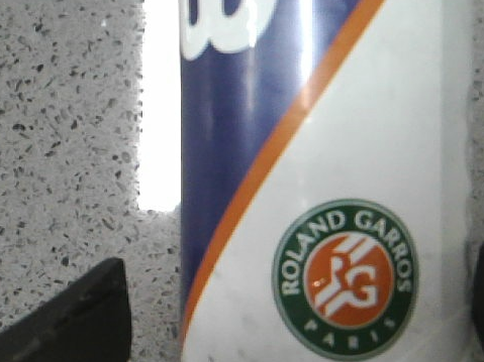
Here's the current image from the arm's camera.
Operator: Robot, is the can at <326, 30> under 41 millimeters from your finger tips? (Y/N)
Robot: N
